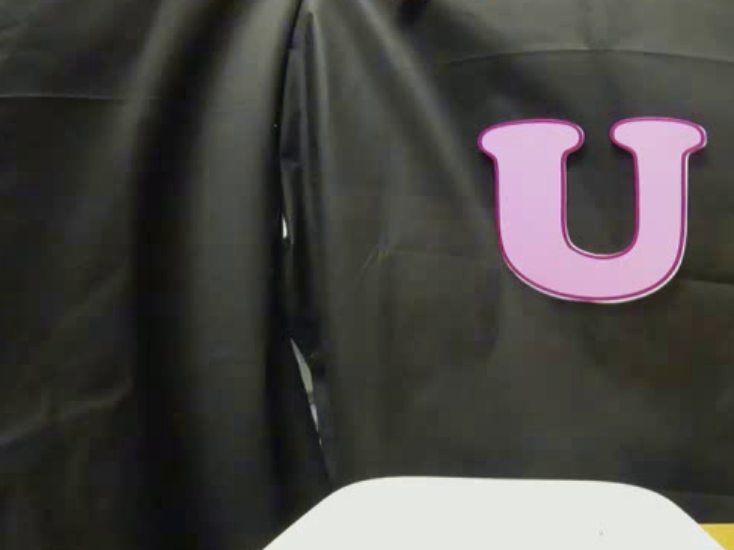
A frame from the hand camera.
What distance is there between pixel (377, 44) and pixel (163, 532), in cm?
86.5 centimeters
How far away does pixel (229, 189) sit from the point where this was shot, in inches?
25.9 inches
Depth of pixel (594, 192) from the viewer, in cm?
56.7 centimeters
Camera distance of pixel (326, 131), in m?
0.722 meters
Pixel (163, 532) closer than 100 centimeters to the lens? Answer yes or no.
yes
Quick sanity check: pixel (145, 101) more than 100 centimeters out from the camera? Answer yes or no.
no
